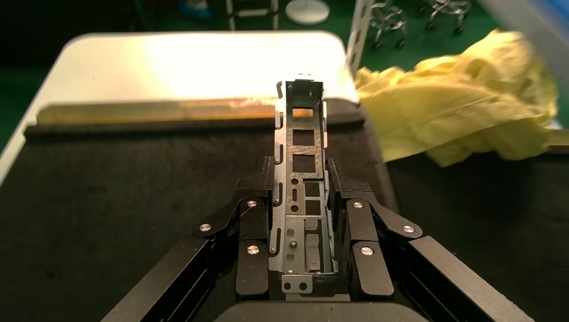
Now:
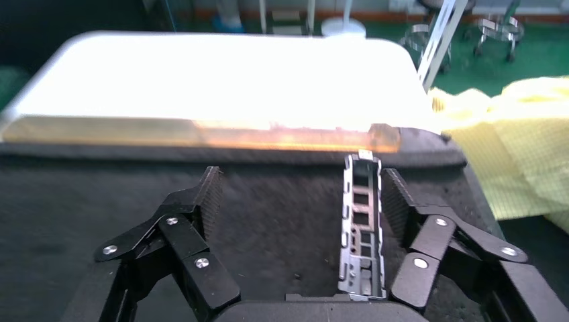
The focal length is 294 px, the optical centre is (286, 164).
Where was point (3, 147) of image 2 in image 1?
[43, 128]
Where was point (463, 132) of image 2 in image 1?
[372, 99]
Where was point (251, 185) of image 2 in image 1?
[223, 142]
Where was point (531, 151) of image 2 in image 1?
[413, 110]
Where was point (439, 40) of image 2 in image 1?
[358, 31]
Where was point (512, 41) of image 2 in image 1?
[460, 15]
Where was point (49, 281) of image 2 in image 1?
[101, 206]
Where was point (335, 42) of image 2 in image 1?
[283, 35]
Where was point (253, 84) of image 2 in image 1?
[221, 73]
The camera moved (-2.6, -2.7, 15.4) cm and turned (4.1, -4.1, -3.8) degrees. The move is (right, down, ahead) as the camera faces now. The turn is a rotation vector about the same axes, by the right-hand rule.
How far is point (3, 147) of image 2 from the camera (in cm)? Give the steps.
Same point in image 1: (43, 128)
Lens distortion: small
With the camera's turn undone = (43, 128) rotated by (-4.1, 4.1, 3.8) degrees = (80, 136)
Shift in x = 80 − 3 = 77 px
Pixels from centre = 80 − 286 = -206 px
Depth = (focal length × move right − pixels from centre × move ahead) / shift = (294 × (-2.6) − (-206) × 15.4) / 77 = (-764.4 − (-3172.4)) / 77 = 2408 / 77 = 31.3 cm
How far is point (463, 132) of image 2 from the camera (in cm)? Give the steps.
Same point in image 1: (372, 99)
Lens distortion: small
With the camera's turn undone = (372, 99) rotated by (-4.1, 4.1, 3.8) degrees = (398, 126)
Shift in x = 398 − 463 = -65 px
Pixels from centre = 398 − 286 = 112 px
Depth = (focal length × move right − pixels from centre × move ahead) / shift = (294 × (-2.6) − 112 × 15.4) / (-65) = (-764.4 − 1724.8) / (-65) = -2489.2 / (-65) = 38.3 cm
